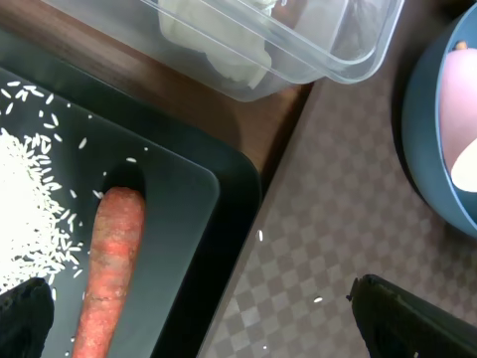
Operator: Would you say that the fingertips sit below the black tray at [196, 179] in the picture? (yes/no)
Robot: Yes
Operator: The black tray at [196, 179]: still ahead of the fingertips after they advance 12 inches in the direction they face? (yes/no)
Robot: No
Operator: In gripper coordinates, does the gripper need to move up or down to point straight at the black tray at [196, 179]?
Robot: Down
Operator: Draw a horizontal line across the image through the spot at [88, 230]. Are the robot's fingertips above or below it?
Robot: Below
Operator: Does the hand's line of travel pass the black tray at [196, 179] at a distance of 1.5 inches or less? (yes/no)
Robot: Yes
